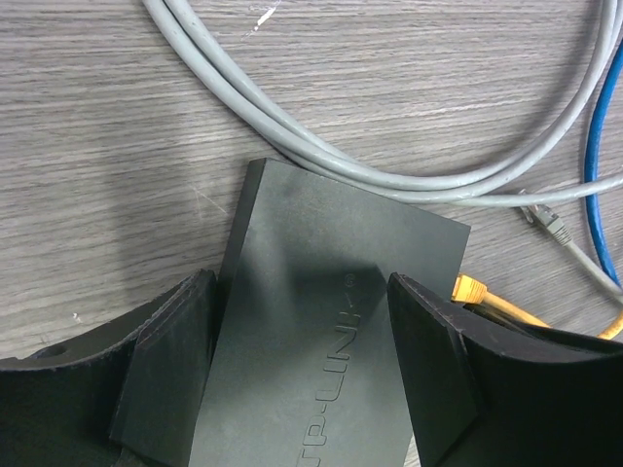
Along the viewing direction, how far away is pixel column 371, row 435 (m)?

0.162 m or so.

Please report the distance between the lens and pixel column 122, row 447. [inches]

About 2.9 in from the camera.

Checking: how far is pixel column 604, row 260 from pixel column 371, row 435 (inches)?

I'd say 7.8 in.

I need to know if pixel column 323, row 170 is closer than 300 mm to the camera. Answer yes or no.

Yes.

